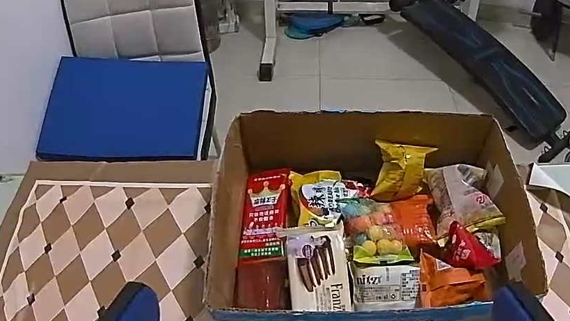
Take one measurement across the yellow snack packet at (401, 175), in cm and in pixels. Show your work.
Real size ≈ 6.8 cm
Opposite edges: (398, 199), (406, 145)
Size in pixels = √((406 − 398)² + (199 − 145)²) = 55 px
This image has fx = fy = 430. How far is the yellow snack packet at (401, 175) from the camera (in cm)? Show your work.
Depth = focal length × real size ÷ size in pixels = 430 × 6.8 ÷ 55 = 53.2 cm
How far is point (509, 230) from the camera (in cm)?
46.2
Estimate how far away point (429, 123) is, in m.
0.52
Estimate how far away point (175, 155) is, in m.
0.95
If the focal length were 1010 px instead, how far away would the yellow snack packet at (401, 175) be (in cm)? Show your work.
Depth = focal length × real size ÷ size in pixels = 1010 × 6.8 ÷ 55 = 124.9 cm
